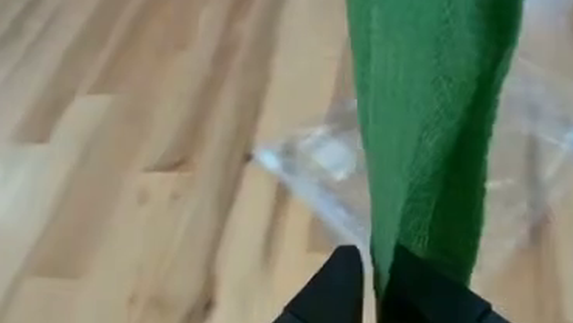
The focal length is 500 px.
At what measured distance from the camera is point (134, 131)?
0.381 m

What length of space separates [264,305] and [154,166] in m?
0.138

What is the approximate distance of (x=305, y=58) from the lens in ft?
1.279

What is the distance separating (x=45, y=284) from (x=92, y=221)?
1.88 inches

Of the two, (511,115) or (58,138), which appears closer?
(511,115)

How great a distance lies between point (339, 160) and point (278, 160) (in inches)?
1.59

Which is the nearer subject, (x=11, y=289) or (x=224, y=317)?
(x=224, y=317)

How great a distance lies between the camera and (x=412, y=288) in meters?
0.081

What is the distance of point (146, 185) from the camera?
0.343 m

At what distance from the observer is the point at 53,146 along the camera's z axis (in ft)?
1.287

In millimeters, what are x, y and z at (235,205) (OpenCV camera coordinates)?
(-31, 28, 315)

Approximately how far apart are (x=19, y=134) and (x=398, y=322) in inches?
15.93

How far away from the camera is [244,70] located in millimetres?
397

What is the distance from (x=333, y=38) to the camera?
0.397 m

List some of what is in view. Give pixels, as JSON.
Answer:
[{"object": "flat strip", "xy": [434, 86]}]

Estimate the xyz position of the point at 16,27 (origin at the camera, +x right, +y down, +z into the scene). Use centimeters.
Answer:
(-27.2, -13.5, 52.5)

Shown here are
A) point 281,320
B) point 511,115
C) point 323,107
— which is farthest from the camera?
point 323,107

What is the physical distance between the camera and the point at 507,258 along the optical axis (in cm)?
25.1
